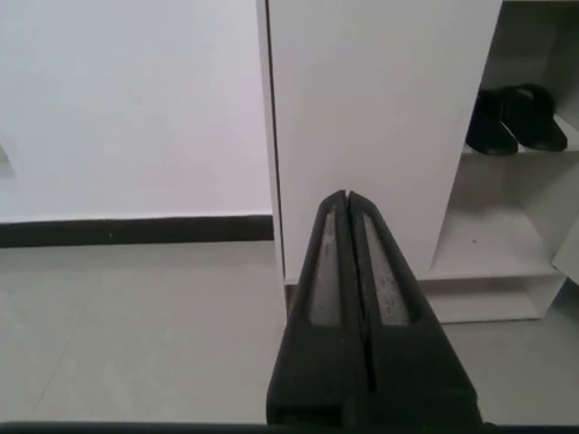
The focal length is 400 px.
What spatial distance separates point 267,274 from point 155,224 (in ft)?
0.779

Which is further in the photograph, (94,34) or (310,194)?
(94,34)

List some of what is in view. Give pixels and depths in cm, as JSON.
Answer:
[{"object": "floor", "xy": [110, 326], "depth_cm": 67.4}]

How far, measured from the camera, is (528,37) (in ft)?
1.881

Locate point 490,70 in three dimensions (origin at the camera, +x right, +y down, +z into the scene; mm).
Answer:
(324, -237, 614)

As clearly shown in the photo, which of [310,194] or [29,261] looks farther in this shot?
[29,261]

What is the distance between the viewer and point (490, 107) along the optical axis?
567 mm

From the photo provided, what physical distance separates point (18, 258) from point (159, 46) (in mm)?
506

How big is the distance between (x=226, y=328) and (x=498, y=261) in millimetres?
453

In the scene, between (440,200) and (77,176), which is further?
(77,176)

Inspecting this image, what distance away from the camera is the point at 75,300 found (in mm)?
713

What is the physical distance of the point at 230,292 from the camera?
71.2 cm

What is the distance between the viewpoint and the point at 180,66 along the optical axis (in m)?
0.614

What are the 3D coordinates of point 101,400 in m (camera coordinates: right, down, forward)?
(-0.273, 0.268, 0.583)

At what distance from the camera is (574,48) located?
0.530m

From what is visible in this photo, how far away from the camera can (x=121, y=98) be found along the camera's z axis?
2.109ft

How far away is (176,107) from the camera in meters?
0.651

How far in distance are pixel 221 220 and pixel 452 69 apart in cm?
51.0
